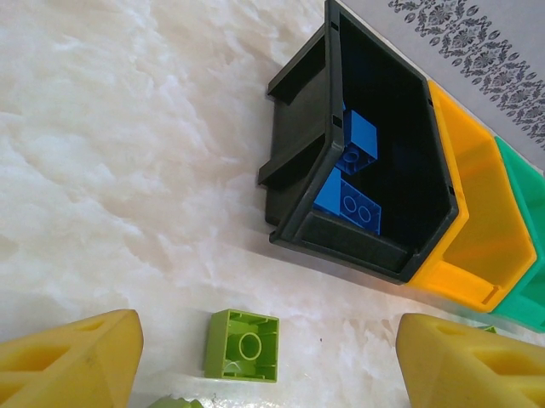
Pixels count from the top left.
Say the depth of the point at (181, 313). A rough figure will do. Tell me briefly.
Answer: The depth of the point at (181, 313) is 18 cm.
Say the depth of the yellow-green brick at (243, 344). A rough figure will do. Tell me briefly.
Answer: The depth of the yellow-green brick at (243, 344) is 17 cm.
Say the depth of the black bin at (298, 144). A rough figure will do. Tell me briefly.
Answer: The depth of the black bin at (298, 144) is 21 cm.
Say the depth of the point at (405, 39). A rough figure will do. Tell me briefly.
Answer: The depth of the point at (405, 39) is 50 cm.
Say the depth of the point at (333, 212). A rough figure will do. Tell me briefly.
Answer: The depth of the point at (333, 212) is 23 cm.
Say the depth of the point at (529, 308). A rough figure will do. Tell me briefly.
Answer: The depth of the point at (529, 308) is 33 cm.
